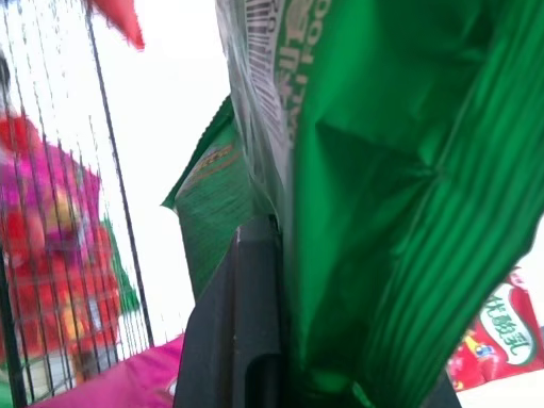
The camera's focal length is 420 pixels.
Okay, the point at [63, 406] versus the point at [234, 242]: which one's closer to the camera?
the point at [234, 242]
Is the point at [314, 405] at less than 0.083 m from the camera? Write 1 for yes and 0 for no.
1
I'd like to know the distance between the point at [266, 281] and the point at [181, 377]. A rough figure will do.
0.02 m
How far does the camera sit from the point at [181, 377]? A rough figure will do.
0.06 m
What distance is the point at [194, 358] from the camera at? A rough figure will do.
0.06 m
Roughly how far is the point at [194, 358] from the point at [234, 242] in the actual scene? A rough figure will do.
0.02 m
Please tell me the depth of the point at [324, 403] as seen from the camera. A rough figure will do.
0.06 m
